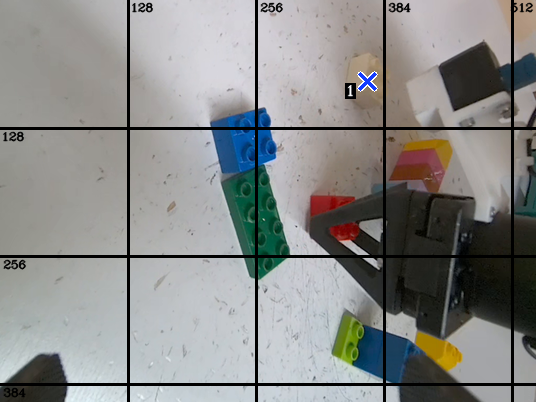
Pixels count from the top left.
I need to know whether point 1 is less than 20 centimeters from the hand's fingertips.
Nope
